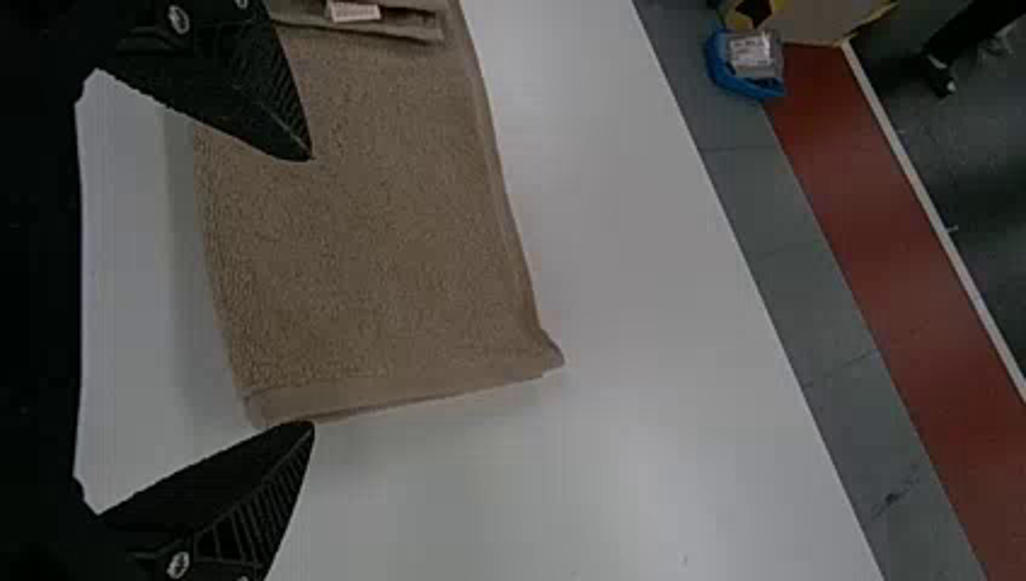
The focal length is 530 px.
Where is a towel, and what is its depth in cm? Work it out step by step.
Position in the image: (369, 267)
Edges: (206, 246), (501, 182)
Size in pixels = sqrt((501 - 206)**2 + (246 - 182)**2) = 302 px
Real size ~ 16.4 cm
Distance = focal length * real size / size in pixels = 530 * 16.4 / 302 = 28.8 cm
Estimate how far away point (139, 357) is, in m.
0.224
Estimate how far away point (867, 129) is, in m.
2.408
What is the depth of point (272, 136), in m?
0.157
